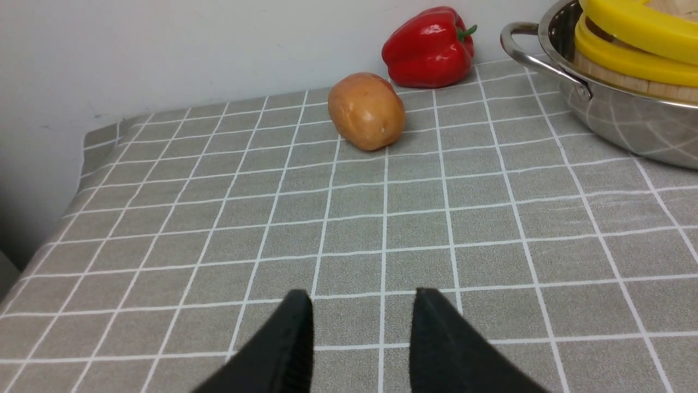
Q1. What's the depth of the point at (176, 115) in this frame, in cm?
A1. Roughly 56.6 centimetres from the viewpoint.

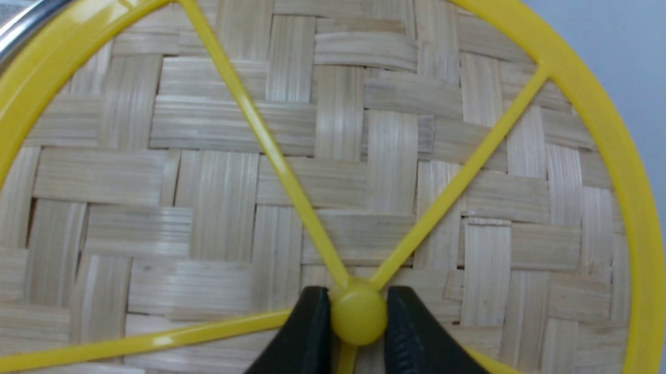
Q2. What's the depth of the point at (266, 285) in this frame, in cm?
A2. Roughly 12.4 centimetres from the viewpoint.

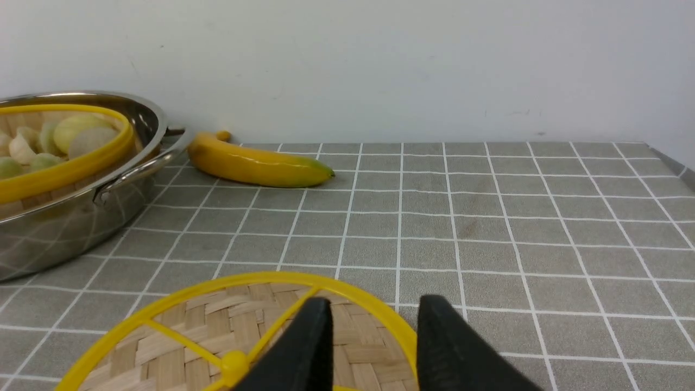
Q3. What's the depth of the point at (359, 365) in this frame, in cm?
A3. Roughly 28.3 centimetres from the viewpoint.

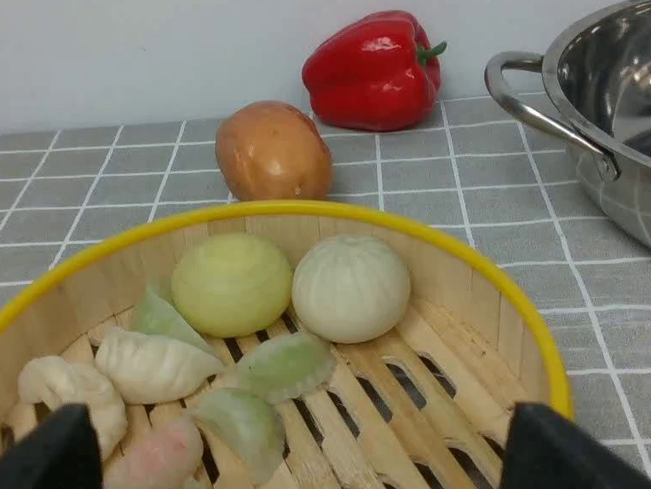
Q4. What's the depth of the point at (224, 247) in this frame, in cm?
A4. Roughly 34.9 centimetres from the viewpoint.

